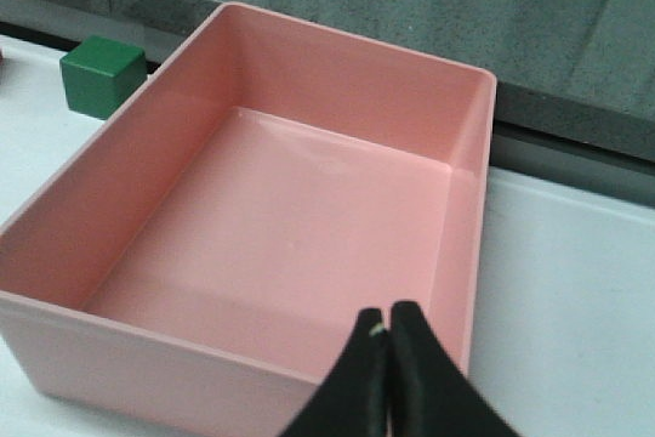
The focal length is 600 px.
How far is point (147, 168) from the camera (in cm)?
42.1
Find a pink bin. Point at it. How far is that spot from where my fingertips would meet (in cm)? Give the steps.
Where the fingertips would meet: at (399, 351), depth ≈ 11.7 cm
Pink bin: at (479, 179), depth ≈ 40.5 cm
Ahead = object depth - fingertip depth = 40.5 - 11.7 = 28.8 cm
Right of the fingertips ≈ 6.2 cm
Down from the fingertips ≈ -3.8 cm
Straight-line distance = √(ahead² + right² + down²) = √(28.8² + 6.2² + (-3.8)²) = 29.7 cm
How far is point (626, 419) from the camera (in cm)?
40.2
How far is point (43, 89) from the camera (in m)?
0.534
